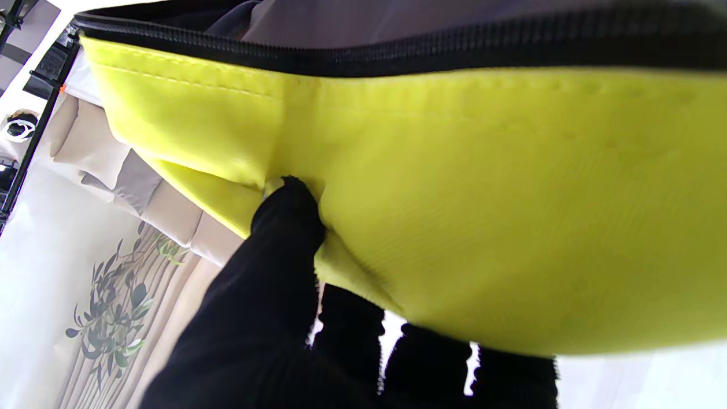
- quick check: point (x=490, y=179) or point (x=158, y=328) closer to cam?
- Point (x=490, y=179)
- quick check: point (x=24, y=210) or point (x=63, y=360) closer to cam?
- Point (x=63, y=360)
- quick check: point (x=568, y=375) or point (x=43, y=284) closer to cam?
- Point (x=568, y=375)
